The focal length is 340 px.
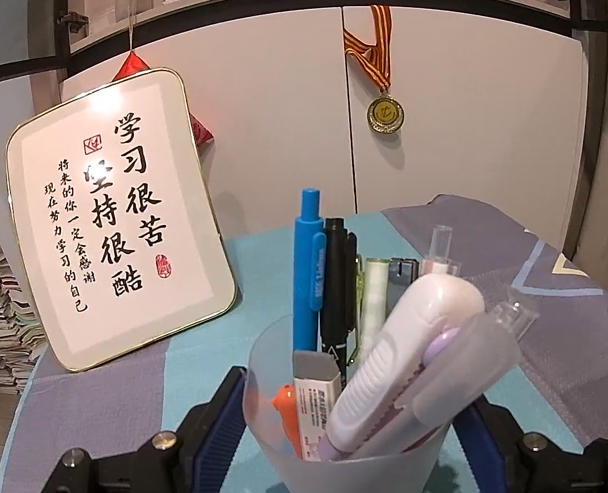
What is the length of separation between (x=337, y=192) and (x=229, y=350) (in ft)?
1.345

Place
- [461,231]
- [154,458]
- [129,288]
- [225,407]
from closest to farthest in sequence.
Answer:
1. [154,458]
2. [225,407]
3. [129,288]
4. [461,231]

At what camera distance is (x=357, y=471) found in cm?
8.0

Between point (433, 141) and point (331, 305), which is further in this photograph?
point (433, 141)

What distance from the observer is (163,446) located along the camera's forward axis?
0.229 ft

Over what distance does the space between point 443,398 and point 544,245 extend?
34.8cm

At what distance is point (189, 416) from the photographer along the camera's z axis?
3.34 inches

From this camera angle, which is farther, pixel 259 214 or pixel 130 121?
pixel 259 214

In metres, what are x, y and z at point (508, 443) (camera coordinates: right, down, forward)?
(0.049, 0.048, 0.062)

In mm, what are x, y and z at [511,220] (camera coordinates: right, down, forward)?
(263, -40, 379)

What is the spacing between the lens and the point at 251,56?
1.591ft

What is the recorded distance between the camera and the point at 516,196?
61.8cm

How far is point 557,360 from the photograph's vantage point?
0.187 metres

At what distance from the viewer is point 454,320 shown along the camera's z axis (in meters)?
0.073

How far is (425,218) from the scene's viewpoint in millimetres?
414

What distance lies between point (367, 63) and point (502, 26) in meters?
0.281

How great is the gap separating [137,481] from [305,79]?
0.558m

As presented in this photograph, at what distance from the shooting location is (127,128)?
0.882 ft

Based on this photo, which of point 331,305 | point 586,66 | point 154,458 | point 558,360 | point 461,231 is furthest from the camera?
point 586,66

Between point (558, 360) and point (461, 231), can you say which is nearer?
point (558, 360)

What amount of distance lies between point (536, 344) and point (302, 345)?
0.199m

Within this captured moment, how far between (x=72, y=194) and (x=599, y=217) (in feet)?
3.280

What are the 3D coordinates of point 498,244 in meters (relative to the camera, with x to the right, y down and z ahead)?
(0.213, -0.006, 0.332)
